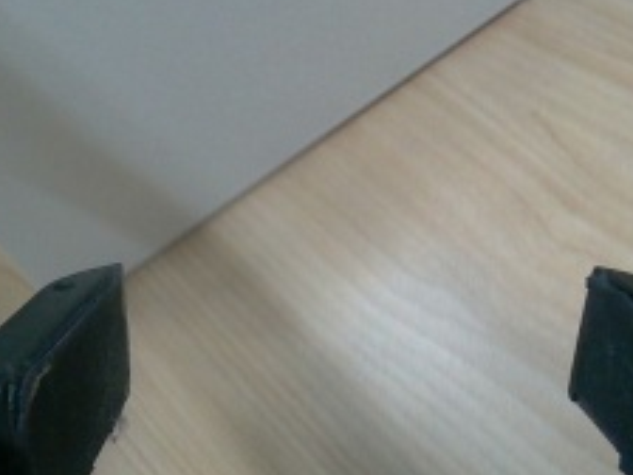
Straight-line distance, the surface at (80, 60) to the surface at (309, 320) (metres)? Digits only.
Answer:
0.116
Please tell me the depth of the surface at (430, 125) as seen from the camera. (in metres) Digits only.
Answer:
0.279
For the log: distance between the surface at (114, 343) and the surface at (114, 473) (metres)? Digits only.
Answer:
0.133
